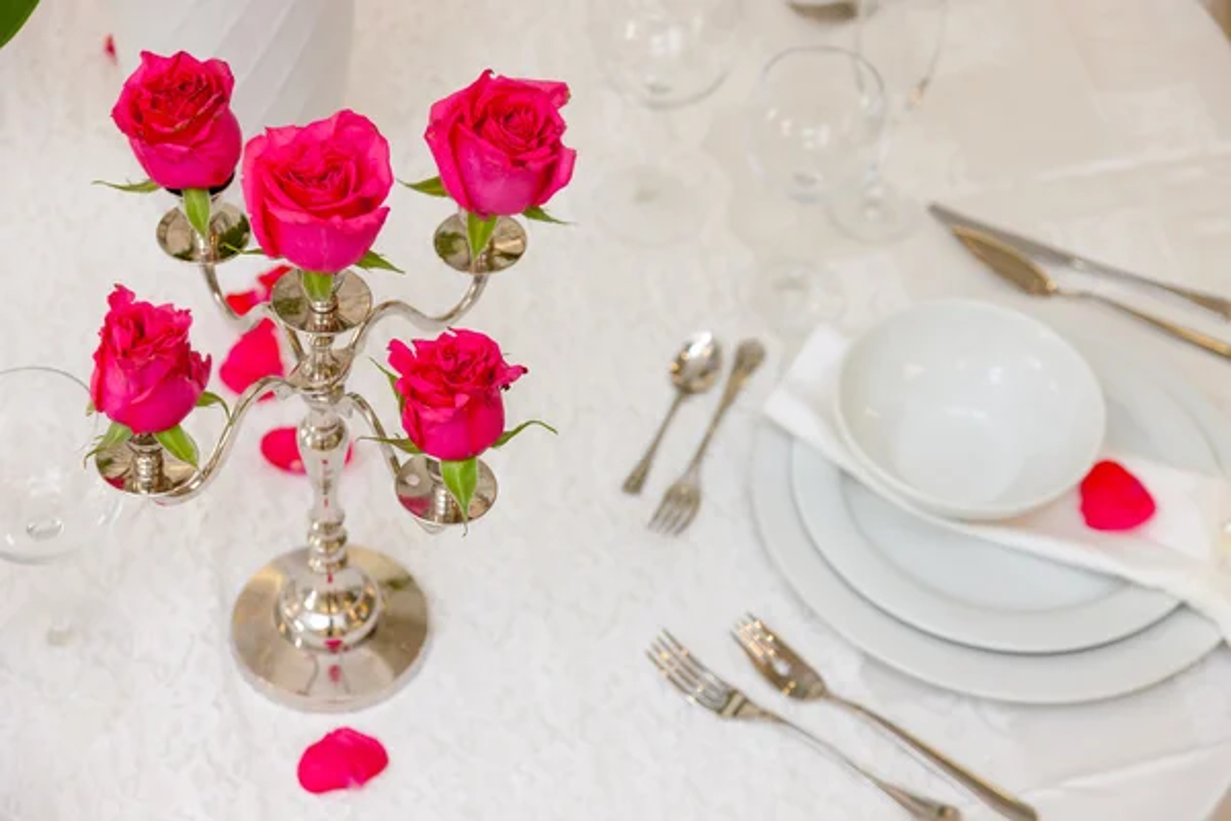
The depth at the silver candelabra is 1.29 m.
The white bowl appears at a camera distance of 1.40 m.
The camera is separated from the white dinner plate located at x=944, y=655 by 1.29 m.
The depth at pixel x=585, y=358 is 1.44 m.
The camera sees pixel x=226, y=612 at a depth of 1.31 m.
Pixel x=647, y=653 is at a depth of 1.30 m.
Along the camera's viewing axis, pixel x=247, y=598 is 1.31 m out.
Going straight from the silver candelabra located at x=327, y=579 to the white bowl located at x=969, y=409 covers 0.37 m.
